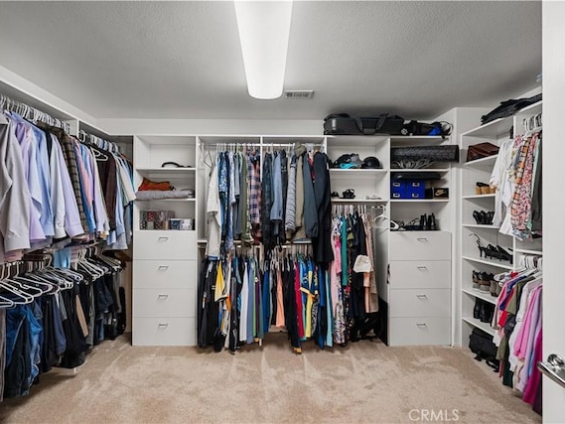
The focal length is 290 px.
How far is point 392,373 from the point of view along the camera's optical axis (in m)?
2.24

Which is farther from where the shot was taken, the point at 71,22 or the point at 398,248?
the point at 398,248

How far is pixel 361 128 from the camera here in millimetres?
2690

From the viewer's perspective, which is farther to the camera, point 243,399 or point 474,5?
point 243,399

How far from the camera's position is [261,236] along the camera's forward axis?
2.58m

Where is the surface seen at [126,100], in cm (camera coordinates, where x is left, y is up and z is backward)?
(137, 98, -249)

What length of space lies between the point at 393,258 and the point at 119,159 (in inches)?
104

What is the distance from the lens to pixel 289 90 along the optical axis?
91.1 inches

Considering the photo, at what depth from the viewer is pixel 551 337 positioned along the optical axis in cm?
73

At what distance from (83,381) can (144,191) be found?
156 cm

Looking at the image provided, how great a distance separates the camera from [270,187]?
2.55m

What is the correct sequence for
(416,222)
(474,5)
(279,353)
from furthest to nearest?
(416,222) → (279,353) → (474,5)

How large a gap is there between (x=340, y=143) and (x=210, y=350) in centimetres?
234

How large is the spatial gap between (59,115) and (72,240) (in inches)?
35.8

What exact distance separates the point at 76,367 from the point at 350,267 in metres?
2.35

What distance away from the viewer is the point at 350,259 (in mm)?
2641

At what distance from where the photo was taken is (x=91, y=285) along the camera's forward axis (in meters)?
2.29

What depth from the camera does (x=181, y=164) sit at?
2997mm

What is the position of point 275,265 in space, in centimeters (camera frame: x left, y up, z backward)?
(7, -49, -267)

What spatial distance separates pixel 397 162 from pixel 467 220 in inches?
32.2

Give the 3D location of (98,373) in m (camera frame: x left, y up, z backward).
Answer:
(1.40, -1.23, -2.15)

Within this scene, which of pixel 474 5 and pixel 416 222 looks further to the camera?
pixel 416 222

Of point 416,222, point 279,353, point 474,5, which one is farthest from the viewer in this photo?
point 416,222
